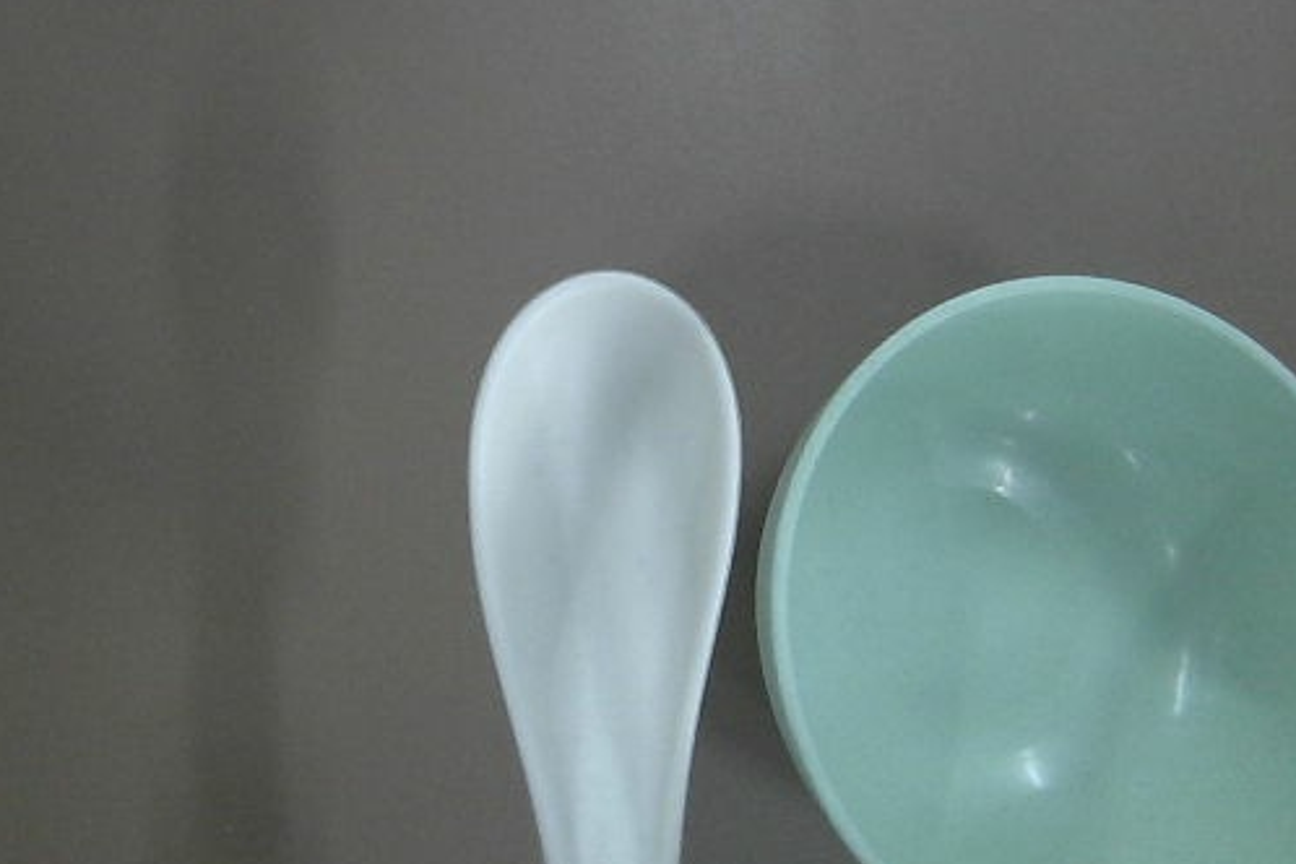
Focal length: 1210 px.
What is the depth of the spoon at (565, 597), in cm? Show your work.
Actual span: about 3.5 cm
Opposite edges: (480, 597), (724, 597)
Span in pixels = 724 - 480 = 244 px
Distance from the camera = focal length * actual span / span in pixels = 1210 * 3.5 / 244 = 17.4 cm
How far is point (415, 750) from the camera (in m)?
0.262
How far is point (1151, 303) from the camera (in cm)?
24.9
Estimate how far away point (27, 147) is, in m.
0.276
